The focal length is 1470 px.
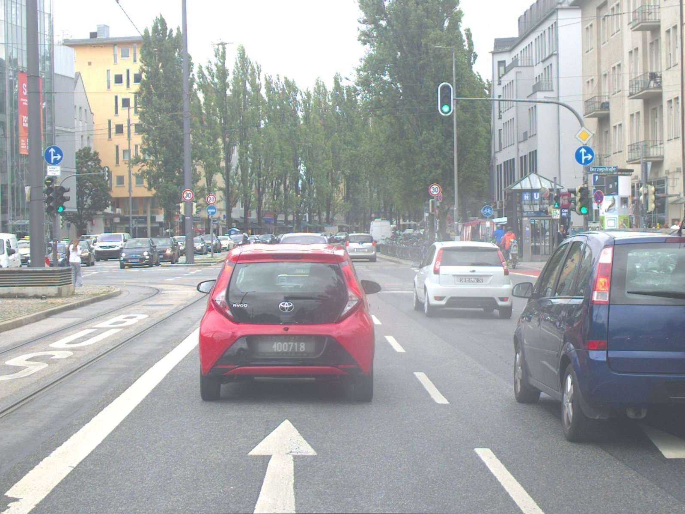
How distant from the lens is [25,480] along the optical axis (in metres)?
9.07

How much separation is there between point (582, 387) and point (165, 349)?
980 centimetres

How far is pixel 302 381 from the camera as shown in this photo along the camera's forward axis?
500 inches

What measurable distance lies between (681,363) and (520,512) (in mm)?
2421

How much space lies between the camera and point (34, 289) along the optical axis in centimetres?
3408

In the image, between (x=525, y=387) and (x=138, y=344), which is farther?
(x=138, y=344)

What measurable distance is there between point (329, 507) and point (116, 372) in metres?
8.25

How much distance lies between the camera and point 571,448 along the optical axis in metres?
10.9

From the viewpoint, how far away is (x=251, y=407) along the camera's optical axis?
43.5ft

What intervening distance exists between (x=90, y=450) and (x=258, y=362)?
2.55 m

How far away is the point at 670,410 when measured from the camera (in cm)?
1003

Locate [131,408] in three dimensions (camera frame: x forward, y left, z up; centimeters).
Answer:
(1299, 187, -134)

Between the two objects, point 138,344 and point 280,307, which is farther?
point 138,344

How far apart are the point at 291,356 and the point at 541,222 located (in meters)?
58.6

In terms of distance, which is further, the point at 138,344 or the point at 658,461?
the point at 138,344

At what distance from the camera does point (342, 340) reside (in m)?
12.7

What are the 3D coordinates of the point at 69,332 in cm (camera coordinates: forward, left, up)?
(2339, 436, -119)

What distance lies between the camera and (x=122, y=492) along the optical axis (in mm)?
8875

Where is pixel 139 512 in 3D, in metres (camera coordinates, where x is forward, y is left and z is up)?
(8.22, 1.14, -1.42)

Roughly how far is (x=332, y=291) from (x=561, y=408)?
239 cm

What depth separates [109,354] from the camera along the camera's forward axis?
61.8 feet

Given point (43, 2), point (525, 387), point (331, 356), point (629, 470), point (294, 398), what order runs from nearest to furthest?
point (629, 470), point (331, 356), point (294, 398), point (525, 387), point (43, 2)

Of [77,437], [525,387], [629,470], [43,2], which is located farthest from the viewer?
[43,2]
